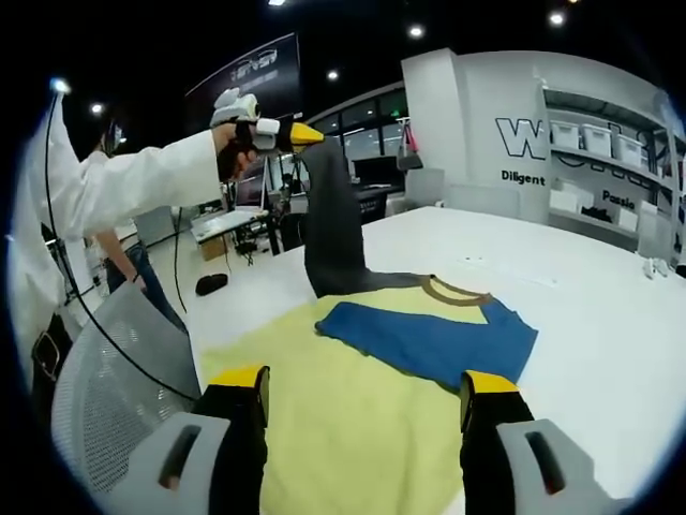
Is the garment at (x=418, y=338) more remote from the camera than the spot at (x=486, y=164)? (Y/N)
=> N
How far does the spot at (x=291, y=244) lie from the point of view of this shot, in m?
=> 2.755m
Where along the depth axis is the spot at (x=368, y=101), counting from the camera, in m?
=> 3.334m
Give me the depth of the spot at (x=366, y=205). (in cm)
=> 239.9cm
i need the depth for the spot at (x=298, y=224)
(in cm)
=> 256.2cm
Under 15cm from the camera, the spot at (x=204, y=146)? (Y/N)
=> N
